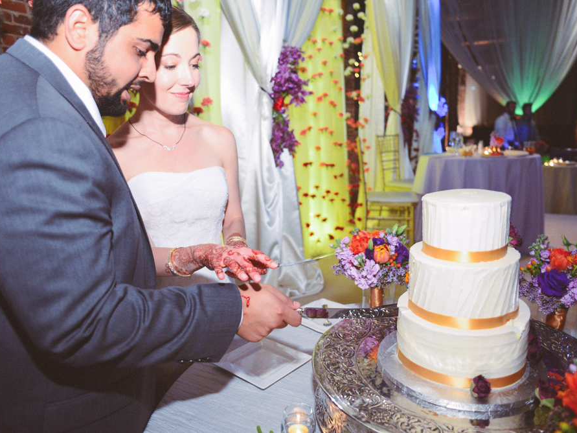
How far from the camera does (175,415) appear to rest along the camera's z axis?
1124 mm

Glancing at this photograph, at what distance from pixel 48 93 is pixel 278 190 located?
352 cm

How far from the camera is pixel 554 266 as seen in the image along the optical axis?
135 centimetres

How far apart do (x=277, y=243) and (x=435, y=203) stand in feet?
11.4

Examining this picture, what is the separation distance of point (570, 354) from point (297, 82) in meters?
3.63

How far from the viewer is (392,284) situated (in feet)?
5.26

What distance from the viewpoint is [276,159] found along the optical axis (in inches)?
170

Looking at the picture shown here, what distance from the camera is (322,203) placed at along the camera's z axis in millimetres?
5634

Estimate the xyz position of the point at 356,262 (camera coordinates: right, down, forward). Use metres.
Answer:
(0.25, 0.17, 1.52)

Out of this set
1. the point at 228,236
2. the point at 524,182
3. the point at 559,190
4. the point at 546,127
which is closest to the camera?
the point at 228,236

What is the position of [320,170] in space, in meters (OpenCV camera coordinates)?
(0.43, -0.62, 5.54)

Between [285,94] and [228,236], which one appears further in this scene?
[285,94]

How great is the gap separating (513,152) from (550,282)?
190 inches

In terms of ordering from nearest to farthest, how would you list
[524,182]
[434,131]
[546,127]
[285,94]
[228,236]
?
[228,236], [285,94], [524,182], [434,131], [546,127]

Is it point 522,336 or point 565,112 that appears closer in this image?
point 522,336

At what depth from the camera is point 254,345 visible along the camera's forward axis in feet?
4.78

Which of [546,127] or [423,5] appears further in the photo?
[546,127]

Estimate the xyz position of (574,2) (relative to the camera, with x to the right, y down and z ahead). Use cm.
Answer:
(530, -396, 774)

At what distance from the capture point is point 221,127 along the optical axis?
240cm

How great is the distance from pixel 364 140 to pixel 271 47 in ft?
11.3

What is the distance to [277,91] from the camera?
4.18 meters

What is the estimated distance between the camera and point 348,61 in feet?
22.6

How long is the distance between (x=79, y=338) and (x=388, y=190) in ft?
22.4
